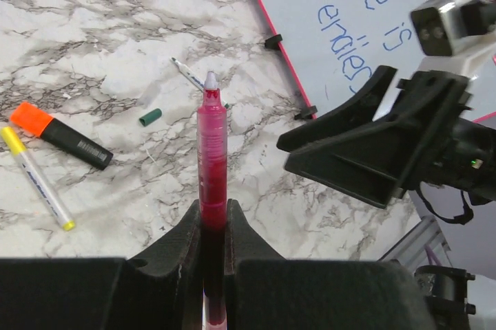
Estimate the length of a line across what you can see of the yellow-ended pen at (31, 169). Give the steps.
Real span ≈ 12.2 cm
Edge pixels: (4, 128), (71, 228)
Apparent span = √((71 - 4)² + (228 - 128)²) = 120 px
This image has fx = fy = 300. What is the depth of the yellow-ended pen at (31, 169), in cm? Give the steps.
Depth = focal length · real span / apparent span = 300 · 12.2 / 120 = 30.5 cm
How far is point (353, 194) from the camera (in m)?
0.223
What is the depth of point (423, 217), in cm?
70.6
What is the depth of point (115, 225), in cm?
33.6
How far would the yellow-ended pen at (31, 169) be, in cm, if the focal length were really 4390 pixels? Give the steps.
Depth = focal length · real span / apparent span = 4390 · 12.2 / 120 = 446.3 cm
